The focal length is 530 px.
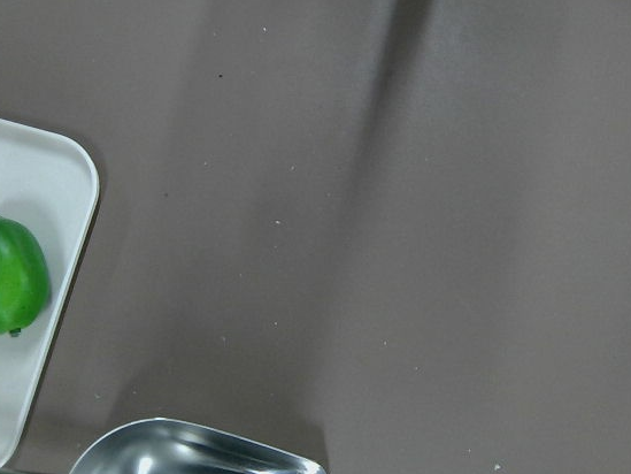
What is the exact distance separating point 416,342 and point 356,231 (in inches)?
3.10

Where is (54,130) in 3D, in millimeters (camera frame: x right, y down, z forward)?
(-172, -70, 350)

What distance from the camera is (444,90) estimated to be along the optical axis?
0.35m

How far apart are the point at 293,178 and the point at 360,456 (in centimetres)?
17.8

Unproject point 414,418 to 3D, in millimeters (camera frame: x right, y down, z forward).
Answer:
(61, 112, 328)

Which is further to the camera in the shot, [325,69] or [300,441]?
[325,69]

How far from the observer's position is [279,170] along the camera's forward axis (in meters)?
0.34

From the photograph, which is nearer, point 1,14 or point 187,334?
point 187,334

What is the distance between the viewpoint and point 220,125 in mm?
349

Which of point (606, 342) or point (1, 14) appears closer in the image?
point (606, 342)

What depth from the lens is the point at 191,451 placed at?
30.8cm

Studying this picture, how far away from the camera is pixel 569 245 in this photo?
338 millimetres

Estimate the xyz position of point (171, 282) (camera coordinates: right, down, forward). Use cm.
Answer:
(-9.1, 2.9, 33.9)

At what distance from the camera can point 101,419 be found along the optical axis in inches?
13.01

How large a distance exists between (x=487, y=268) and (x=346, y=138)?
12.3cm

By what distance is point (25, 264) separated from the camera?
303 mm

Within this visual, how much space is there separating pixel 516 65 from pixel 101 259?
299mm

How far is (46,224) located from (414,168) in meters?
0.24

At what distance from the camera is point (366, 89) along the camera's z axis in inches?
13.79

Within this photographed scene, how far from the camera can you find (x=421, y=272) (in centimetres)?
33.7

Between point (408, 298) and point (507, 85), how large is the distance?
155mm
